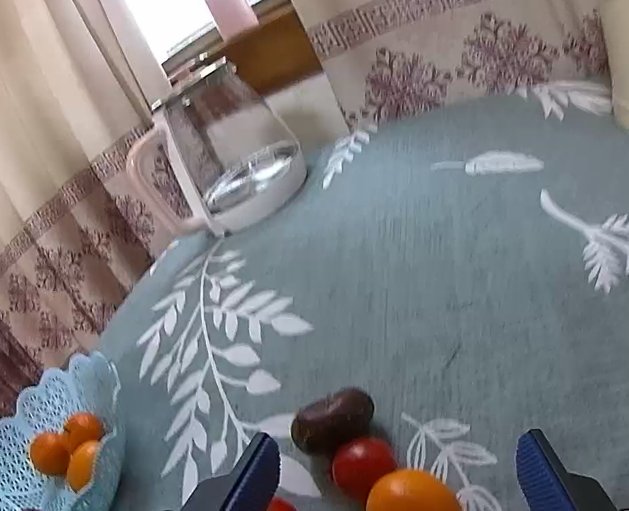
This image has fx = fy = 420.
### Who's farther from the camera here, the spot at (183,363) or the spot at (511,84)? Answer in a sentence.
My answer is the spot at (511,84).

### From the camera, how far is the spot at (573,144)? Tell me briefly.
Looks like 0.318 metres.

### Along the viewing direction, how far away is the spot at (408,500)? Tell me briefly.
Close to 0.127 metres.

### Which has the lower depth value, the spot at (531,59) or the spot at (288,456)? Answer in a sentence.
The spot at (288,456) sits closer.

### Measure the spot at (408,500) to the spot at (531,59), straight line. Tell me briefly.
roughly 0.568 metres

